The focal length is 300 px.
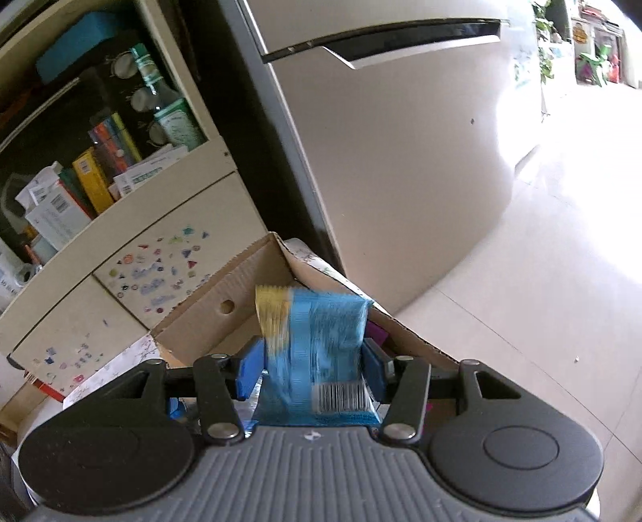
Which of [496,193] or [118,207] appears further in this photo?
[496,193]

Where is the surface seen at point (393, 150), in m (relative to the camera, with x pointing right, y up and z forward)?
(0.119, 0.181, 0.398)

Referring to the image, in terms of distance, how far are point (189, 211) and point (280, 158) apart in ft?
0.569

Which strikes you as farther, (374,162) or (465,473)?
(374,162)

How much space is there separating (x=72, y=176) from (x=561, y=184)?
52.73 inches

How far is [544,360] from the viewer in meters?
0.467

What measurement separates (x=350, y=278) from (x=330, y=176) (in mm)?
187

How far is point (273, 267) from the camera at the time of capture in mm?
371

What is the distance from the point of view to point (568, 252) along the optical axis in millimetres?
598

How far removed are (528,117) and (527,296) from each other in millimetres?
695

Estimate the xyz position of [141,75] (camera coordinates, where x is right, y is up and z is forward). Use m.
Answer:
(-0.255, 0.296, 0.316)

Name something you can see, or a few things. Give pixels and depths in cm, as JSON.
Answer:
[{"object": "pale refrigerator", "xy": [401, 161], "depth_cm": 41.6}]

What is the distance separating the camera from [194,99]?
330mm

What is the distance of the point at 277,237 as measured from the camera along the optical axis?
35.3 centimetres

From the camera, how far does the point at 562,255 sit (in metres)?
0.601

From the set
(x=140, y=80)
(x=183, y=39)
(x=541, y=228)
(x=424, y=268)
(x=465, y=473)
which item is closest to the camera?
(x=465, y=473)

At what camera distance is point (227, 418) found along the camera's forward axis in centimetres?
6.1

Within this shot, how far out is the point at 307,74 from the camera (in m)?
0.283
